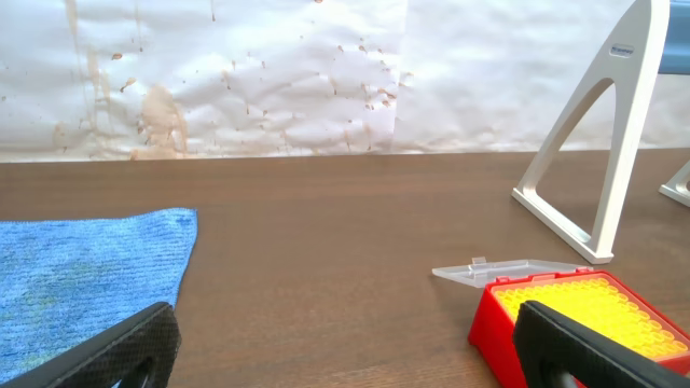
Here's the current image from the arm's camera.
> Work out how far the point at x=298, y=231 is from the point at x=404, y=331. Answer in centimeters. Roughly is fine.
about 18 centimeters
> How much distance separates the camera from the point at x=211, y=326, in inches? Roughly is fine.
about 12 inches
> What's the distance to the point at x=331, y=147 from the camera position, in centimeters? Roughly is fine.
about 63 centimeters
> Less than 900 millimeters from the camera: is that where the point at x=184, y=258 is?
yes
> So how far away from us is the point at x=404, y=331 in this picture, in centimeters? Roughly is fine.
about 31 centimeters
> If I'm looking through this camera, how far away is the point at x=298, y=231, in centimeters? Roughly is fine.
about 43 centimeters
